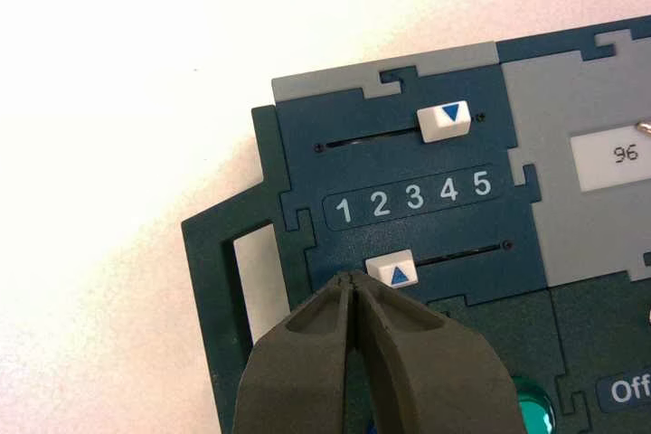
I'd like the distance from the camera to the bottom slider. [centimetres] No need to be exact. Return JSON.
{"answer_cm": 15}
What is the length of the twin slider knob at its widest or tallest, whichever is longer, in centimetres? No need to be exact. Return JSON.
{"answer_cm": 2}
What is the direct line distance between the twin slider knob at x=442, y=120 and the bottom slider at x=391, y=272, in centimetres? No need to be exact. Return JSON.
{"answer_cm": 6}
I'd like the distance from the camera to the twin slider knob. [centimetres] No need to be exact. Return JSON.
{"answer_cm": 15}
